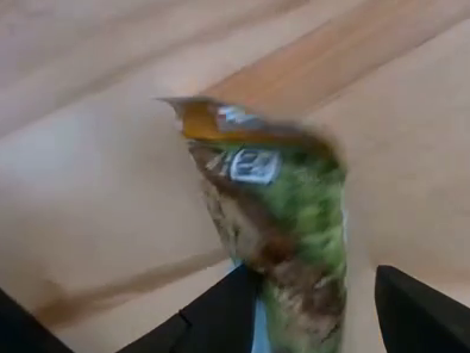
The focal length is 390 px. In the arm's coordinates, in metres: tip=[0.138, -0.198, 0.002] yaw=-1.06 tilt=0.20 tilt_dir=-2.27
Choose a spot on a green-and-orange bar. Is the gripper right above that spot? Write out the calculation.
Green-and-orange bar: at (282, 227)
Spot straight below the gripper: (321, 285)
Offset right in the picture ≈ -0.011 m
Offset up in the picture ≈ 0.022 m
Picture right, in the arm's axes = (cos(yaw), sin(yaw)) = (cos(-1.06), sin(-1.06)) = (0.489, -0.872)
Picture up, in the arm's axes = (-sin(yaw), cos(yaw)) = (0.872, 0.489)
Move = offset right × picture right + offset up × picture up = -0.011 × (0.489, -0.872) + 0.022 × (0.872, 0.489) = (0.014, 0.020) m
Goal = tip + move = (0.138, -0.198) + (0.014, 0.020) = (0.152, -0.178) m
Distance to move = √(0.014² + 0.020²) = 0.024 m
Lined up (within 0.02 m)? 0.024 ≥ 0.02, so no
